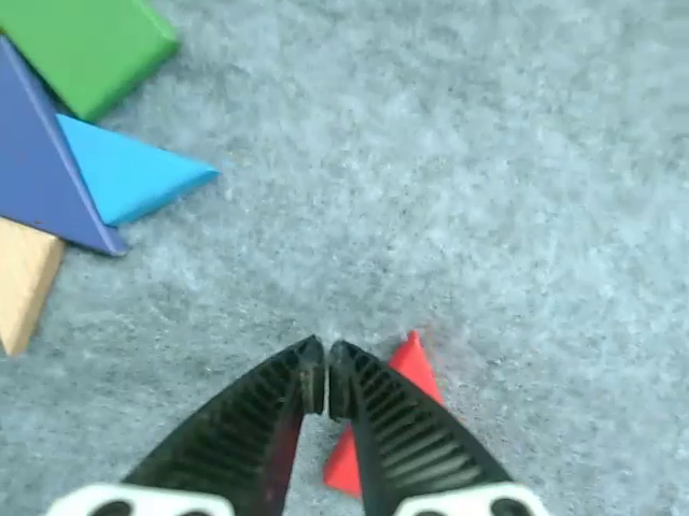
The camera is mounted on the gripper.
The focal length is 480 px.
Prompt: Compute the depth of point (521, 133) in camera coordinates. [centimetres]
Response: around 15.3 centimetres

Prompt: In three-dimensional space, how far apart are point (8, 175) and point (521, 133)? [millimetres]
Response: around 150 millimetres

